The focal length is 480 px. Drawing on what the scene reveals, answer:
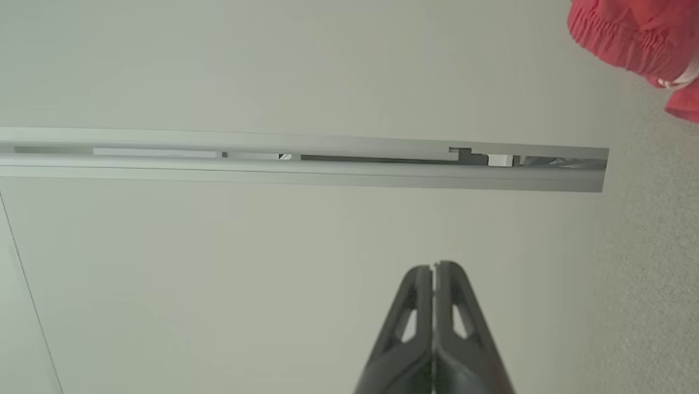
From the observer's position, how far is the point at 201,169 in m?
0.757

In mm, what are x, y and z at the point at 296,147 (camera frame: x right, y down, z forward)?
(-79, -74, 742)

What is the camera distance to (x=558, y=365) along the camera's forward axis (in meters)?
0.776

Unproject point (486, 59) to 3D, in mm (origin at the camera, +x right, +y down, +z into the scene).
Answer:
(189, -192, 649)

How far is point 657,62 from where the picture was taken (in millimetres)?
197

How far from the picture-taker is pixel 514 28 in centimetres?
62.6

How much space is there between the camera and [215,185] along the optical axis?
2.504 ft

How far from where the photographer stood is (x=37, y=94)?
774 mm

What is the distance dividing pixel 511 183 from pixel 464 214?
86 mm

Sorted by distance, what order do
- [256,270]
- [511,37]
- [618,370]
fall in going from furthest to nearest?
[256,270]
[511,37]
[618,370]

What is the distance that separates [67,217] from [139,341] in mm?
232

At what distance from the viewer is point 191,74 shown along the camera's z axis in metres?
0.725

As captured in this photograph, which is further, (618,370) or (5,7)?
(5,7)

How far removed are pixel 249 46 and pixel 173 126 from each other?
16.9cm

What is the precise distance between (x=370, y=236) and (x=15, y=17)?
591 millimetres

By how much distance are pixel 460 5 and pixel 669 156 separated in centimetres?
44.0

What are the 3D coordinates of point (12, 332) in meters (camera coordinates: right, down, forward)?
(-0.558, 0.226, 0.882)

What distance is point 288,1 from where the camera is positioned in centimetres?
67.2

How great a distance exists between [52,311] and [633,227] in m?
0.888

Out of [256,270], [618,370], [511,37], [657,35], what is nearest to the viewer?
[657,35]

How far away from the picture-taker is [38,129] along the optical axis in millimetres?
793

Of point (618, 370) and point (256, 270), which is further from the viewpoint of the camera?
point (256, 270)

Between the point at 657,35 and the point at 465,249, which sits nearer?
the point at 657,35
